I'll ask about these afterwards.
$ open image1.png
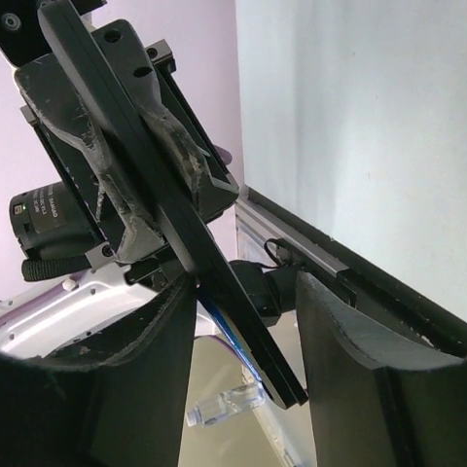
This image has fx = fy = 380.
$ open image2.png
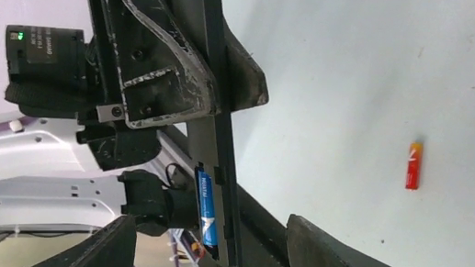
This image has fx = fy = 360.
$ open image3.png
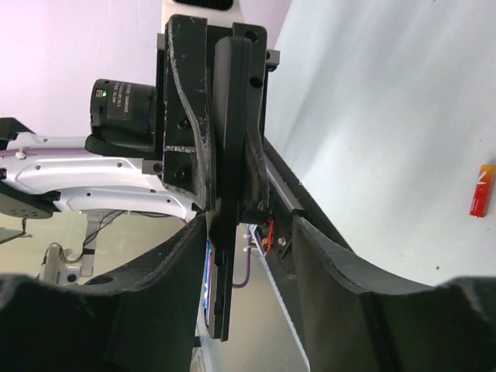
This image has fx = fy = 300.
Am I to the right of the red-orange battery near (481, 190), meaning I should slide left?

No

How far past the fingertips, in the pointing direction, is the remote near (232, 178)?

0.6 centimeters more.

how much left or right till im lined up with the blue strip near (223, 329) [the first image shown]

0.8 centimeters to the left, approximately.

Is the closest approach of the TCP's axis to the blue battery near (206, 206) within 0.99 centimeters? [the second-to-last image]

No

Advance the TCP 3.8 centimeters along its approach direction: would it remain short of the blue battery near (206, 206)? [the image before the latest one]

No

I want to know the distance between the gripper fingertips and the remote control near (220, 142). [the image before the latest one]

Distance is 3.5 centimeters.

